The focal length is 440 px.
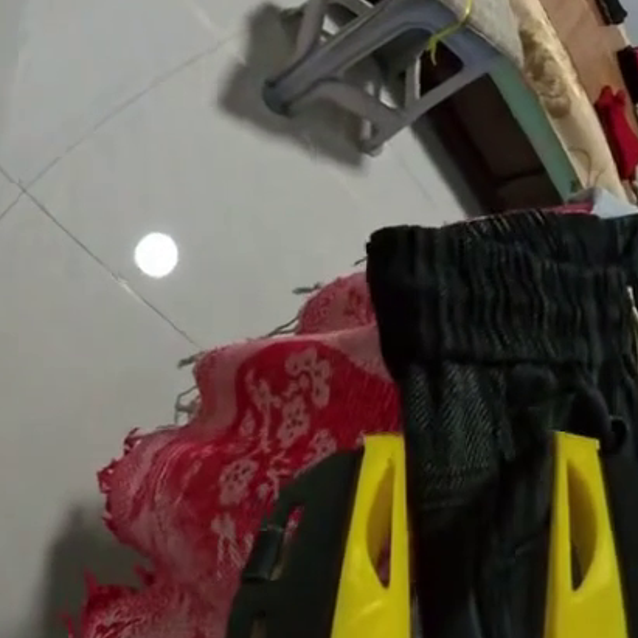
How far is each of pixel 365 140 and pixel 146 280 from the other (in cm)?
68.2

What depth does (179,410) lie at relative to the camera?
0.711 m

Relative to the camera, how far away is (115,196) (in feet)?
2.452

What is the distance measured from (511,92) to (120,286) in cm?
111.0

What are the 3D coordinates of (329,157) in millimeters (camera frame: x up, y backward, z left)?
(389, -1072, -8)

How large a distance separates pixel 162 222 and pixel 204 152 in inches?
7.08

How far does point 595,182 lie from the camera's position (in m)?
1.165

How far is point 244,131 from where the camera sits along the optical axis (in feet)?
3.105

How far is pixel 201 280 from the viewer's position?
80.3 cm

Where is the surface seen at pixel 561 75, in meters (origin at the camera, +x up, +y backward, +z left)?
(0.734, -1.047, -0.593)

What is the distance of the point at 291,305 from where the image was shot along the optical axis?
0.898 metres

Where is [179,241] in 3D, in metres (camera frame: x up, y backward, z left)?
(0.142, -0.797, 0.249)

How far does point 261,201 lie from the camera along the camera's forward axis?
92.5 cm

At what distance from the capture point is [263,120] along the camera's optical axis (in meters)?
0.982

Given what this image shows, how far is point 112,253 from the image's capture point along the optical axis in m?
0.720
